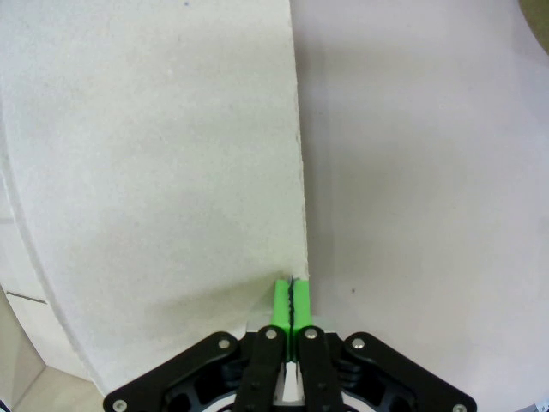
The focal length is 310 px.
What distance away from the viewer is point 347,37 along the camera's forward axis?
0.14m

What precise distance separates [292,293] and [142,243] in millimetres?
70

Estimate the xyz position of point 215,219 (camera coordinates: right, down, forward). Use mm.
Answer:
(-26, 2, 131)

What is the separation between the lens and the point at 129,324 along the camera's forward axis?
5.21 inches

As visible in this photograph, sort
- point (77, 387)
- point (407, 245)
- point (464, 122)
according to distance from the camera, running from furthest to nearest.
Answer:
point (77, 387) > point (407, 245) > point (464, 122)

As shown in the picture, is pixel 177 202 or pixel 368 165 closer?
pixel 177 202

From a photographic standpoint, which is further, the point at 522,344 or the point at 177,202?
the point at 522,344

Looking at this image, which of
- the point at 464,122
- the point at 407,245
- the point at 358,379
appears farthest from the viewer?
the point at 407,245

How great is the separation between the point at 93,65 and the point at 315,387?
140 mm

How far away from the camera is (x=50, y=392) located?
0.839ft

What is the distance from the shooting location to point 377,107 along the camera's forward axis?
0.15 meters

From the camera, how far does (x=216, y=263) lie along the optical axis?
13.7cm

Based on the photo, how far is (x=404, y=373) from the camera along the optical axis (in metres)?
0.08

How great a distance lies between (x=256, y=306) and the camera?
0.15 m

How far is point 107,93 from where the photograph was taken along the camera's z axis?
0.338 feet

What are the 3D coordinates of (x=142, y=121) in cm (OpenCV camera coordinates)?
(-5.3, -3.7, 11.1)

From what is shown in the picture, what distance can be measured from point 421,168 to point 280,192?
0.286 ft

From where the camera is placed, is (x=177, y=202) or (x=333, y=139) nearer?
(x=177, y=202)

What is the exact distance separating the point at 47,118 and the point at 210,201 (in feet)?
0.27

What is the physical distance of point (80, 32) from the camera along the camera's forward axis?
91 millimetres

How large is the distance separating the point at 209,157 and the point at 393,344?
19.3cm

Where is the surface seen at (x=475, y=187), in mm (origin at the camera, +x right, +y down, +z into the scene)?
(123, -16, 160)

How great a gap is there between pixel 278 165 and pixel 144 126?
0.06 m
